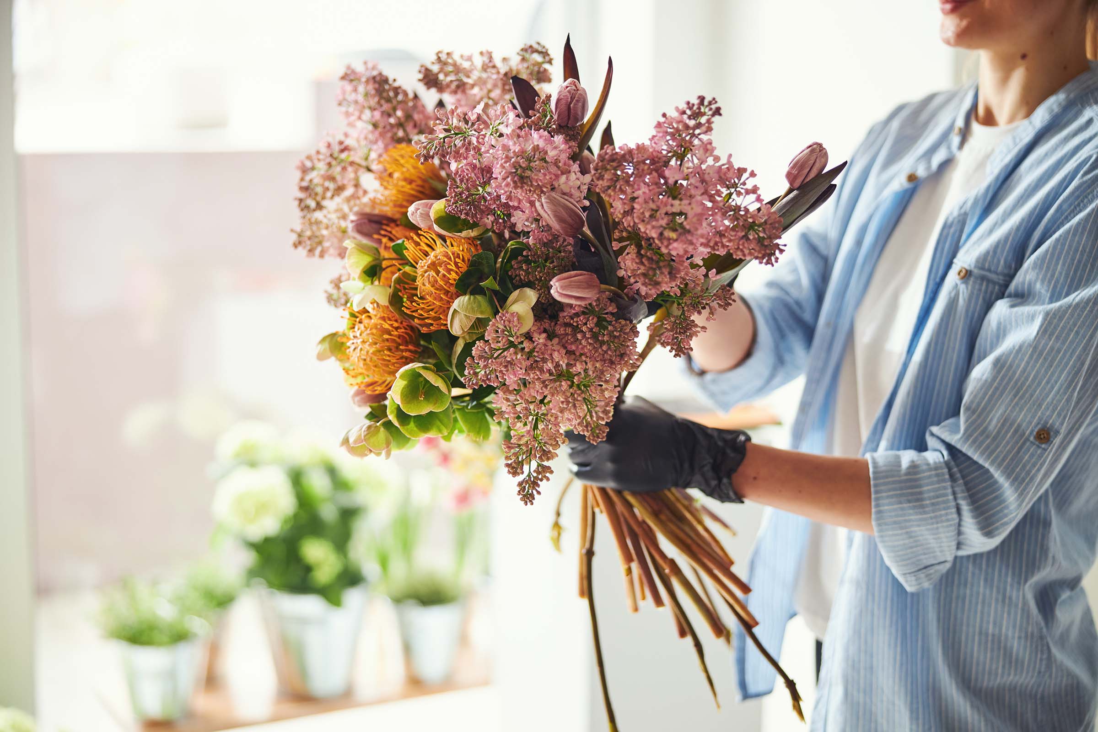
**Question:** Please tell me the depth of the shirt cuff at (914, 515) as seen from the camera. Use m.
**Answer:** 1.010m

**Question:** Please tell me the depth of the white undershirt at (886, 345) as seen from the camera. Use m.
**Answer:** 1.199m

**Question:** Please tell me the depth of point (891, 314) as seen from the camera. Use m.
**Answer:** 1.206m

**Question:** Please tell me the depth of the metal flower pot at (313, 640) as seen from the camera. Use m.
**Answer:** 1.988m

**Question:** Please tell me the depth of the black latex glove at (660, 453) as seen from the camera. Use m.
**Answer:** 1.044m

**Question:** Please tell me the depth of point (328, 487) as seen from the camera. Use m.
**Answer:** 2.057m

